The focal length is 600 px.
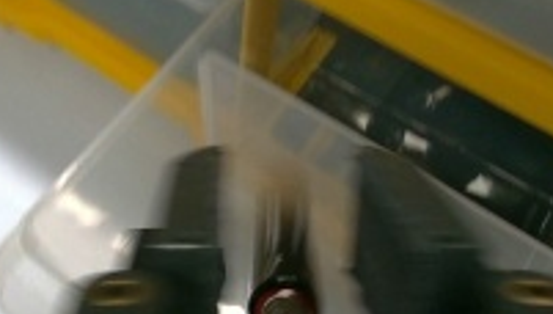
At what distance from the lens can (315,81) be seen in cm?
22.7

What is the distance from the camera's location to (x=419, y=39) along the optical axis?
144 millimetres

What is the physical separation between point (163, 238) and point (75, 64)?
21.7 cm

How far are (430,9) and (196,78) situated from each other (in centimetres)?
5.8

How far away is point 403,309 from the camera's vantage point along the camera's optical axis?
79 mm

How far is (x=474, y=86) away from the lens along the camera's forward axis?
14.4 centimetres

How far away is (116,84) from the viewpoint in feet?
0.863

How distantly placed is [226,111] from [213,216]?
69mm

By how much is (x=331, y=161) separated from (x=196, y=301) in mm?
67

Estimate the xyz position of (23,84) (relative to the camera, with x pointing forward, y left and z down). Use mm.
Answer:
(265, 115, -33)

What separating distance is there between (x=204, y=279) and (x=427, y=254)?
0.028 meters

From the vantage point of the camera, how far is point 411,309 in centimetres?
7.7

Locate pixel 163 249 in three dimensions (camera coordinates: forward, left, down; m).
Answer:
(0.076, 0.015, 0.012)

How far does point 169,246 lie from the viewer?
0.076m

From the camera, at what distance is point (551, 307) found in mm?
68

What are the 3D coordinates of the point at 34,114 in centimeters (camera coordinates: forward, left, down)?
(25.7, 10.7, -1.9)

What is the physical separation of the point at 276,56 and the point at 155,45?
0.060 m

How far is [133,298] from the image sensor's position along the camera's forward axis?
0.221 feet
